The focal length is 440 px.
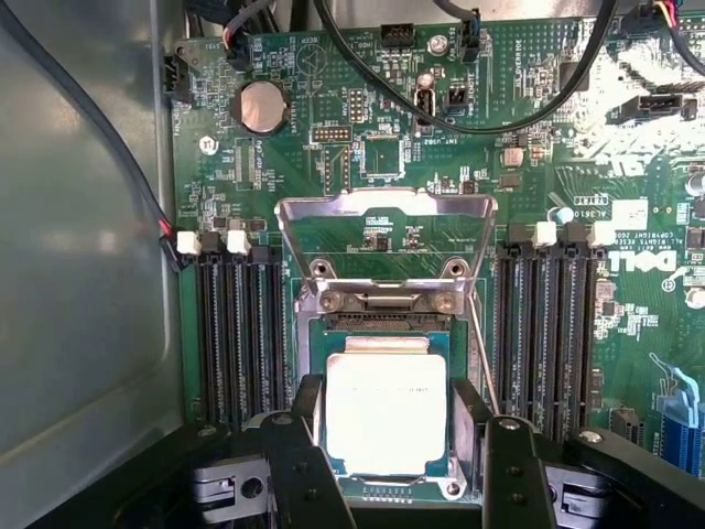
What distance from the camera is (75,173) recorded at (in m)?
0.13

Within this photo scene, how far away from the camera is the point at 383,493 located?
7.24 inches

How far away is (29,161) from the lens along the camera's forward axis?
0.11 metres

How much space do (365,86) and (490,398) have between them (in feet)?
0.45

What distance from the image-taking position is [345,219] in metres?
0.18

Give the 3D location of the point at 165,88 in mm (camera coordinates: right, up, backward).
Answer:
(-75, 72, -172)

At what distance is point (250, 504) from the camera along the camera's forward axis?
98mm

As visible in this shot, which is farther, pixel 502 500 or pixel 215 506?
pixel 215 506

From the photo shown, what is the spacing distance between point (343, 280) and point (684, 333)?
0.14 m

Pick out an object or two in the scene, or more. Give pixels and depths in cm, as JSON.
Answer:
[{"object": "board", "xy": [509, 204], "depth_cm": 17.2}, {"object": "chip", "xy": [386, 414], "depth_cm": 13.9}]

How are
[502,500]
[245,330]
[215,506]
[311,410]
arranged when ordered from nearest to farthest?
[502,500]
[215,506]
[311,410]
[245,330]

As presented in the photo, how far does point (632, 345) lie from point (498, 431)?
0.10 metres

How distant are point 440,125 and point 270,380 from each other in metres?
0.12

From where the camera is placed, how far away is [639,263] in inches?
6.65

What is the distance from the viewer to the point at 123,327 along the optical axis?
0.15 meters

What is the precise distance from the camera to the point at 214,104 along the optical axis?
18.1cm

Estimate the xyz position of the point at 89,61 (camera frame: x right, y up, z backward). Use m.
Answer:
(-0.083, 0.066, -0.136)
